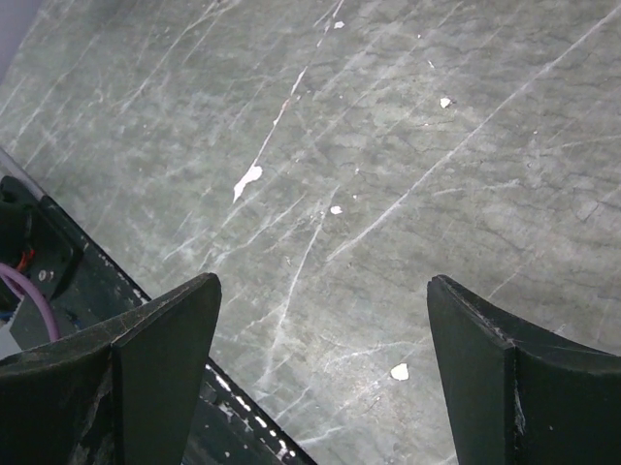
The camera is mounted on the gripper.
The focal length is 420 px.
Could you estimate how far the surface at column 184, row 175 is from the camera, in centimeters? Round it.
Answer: Close to 36 cm.
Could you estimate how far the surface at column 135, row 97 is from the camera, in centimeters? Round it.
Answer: Close to 43 cm.
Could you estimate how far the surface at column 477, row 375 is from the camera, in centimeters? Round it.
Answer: Close to 9 cm.
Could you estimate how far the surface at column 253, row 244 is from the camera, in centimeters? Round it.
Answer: Close to 30 cm.
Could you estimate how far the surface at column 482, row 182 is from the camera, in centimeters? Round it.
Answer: Close to 23 cm.
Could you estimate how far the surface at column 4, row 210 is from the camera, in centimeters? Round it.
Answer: Close to 42 cm.
